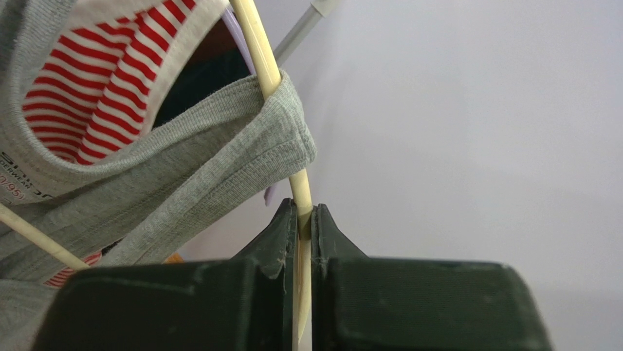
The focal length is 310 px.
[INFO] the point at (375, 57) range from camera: 20.5in
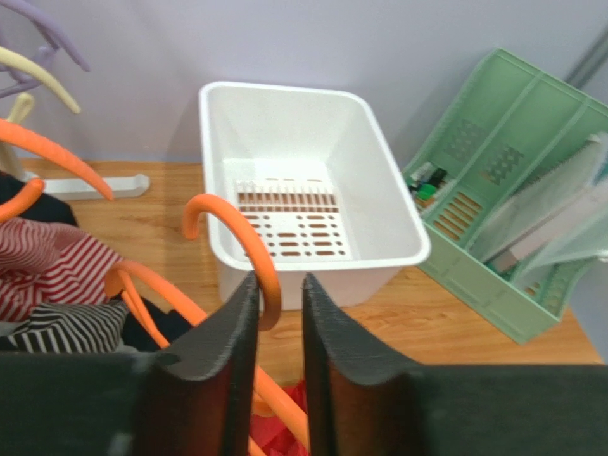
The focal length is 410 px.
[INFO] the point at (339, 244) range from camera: 27.1in
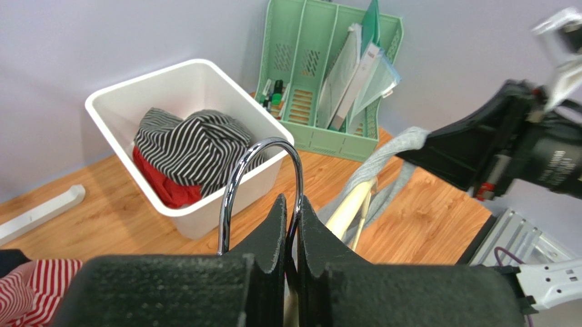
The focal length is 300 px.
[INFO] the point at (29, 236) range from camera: 22.1in
